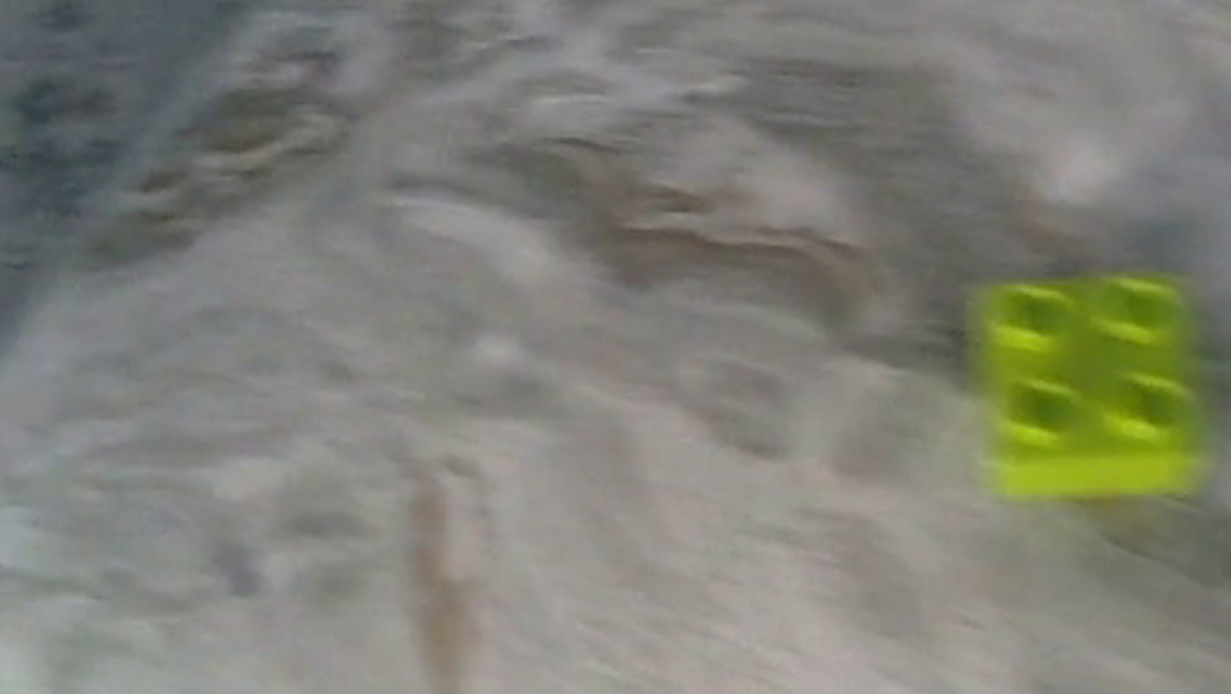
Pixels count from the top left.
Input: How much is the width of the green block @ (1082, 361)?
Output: 3.2 centimeters
